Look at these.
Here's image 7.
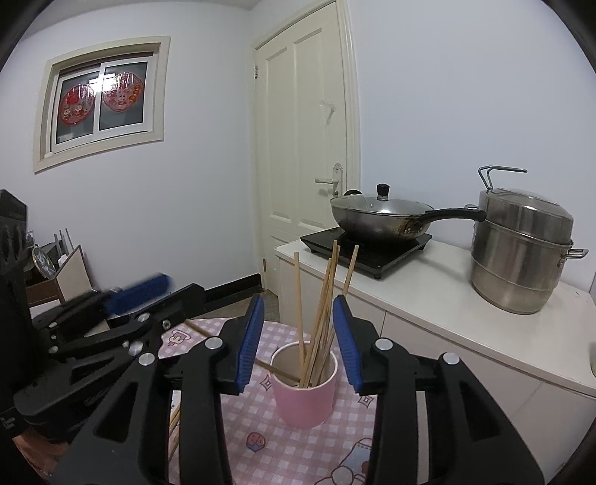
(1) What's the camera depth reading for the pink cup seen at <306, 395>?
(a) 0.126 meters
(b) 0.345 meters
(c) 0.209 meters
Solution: (c)
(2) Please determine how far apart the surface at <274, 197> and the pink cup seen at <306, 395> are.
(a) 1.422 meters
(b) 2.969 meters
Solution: (a)
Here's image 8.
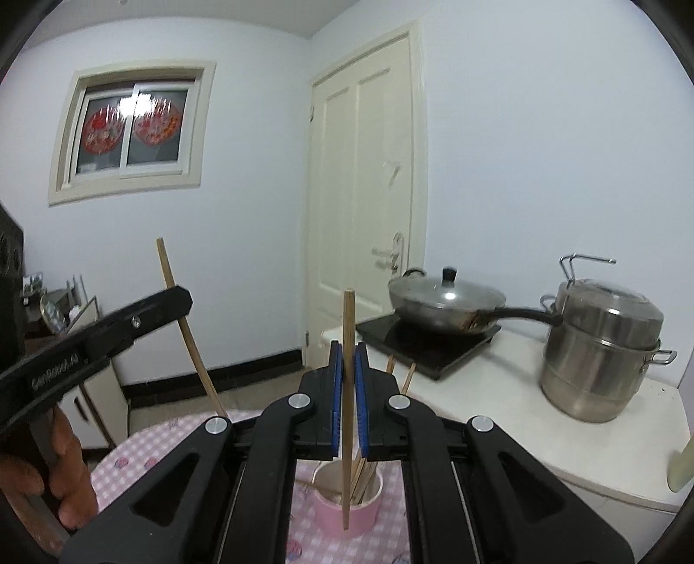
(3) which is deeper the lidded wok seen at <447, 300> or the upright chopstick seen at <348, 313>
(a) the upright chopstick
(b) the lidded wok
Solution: (b)
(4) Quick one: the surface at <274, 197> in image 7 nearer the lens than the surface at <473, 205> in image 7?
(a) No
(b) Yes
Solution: (a)
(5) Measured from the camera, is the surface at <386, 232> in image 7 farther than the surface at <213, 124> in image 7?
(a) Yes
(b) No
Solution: (b)
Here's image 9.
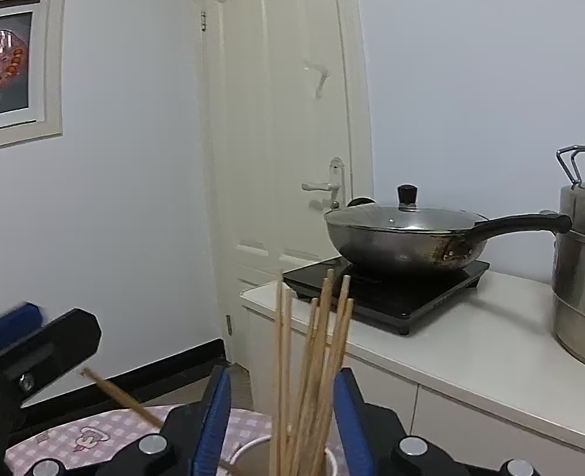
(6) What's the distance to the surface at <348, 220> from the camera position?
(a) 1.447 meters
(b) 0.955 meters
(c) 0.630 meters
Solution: (c)
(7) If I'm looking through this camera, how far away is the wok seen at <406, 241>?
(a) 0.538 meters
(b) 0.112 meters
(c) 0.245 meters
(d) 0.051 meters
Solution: (a)
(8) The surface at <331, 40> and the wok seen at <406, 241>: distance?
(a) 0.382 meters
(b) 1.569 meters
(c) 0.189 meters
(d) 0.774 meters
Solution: (d)
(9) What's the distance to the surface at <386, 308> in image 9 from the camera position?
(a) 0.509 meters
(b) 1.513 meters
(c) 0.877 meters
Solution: (a)
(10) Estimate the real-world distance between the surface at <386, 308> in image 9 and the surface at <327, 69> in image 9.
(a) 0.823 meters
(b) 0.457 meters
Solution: (a)
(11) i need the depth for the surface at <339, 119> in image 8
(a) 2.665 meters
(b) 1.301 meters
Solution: (b)
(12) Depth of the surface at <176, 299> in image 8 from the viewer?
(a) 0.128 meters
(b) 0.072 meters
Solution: (a)
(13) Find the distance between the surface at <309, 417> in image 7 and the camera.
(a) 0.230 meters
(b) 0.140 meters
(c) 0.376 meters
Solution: (a)
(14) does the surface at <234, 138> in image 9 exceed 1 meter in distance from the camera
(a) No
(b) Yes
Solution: (b)
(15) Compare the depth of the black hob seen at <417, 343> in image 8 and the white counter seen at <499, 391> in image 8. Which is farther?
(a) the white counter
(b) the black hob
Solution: (b)
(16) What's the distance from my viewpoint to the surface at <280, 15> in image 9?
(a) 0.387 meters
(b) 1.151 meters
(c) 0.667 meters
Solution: (b)
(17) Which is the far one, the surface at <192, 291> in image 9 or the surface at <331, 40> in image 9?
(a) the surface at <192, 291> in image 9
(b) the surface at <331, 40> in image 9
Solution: (a)
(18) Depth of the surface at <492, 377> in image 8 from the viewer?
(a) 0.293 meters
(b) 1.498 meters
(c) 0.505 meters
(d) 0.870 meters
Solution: (c)
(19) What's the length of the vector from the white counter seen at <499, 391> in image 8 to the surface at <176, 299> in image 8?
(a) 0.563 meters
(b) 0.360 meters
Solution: (a)
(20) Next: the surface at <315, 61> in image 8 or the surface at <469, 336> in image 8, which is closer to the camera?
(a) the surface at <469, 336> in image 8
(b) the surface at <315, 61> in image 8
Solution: (a)
